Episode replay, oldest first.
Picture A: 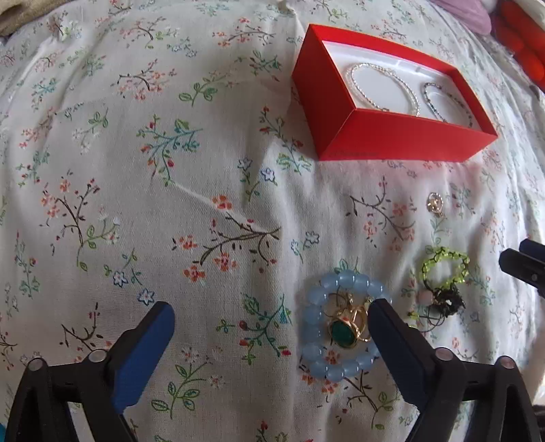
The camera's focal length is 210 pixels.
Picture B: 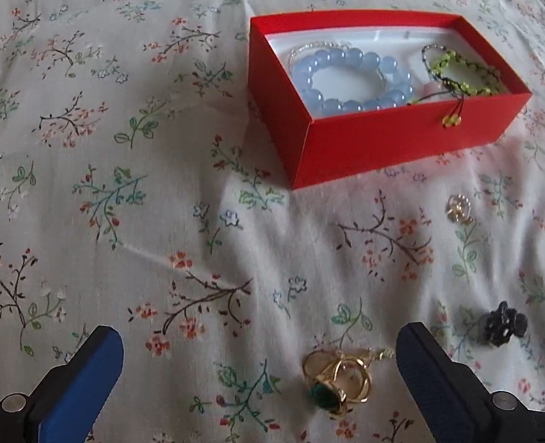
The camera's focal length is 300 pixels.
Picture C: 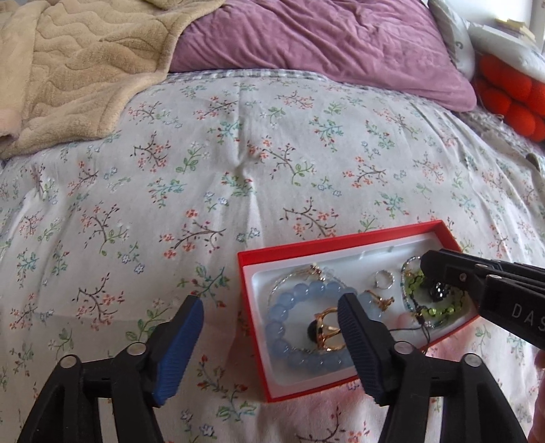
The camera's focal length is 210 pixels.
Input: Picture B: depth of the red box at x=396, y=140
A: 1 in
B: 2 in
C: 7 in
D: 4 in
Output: C: 7 in
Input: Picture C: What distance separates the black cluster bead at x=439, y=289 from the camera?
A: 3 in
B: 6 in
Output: B: 6 in
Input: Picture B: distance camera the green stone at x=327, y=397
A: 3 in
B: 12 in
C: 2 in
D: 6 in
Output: D: 6 in
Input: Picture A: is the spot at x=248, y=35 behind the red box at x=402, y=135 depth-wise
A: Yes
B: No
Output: A: Yes
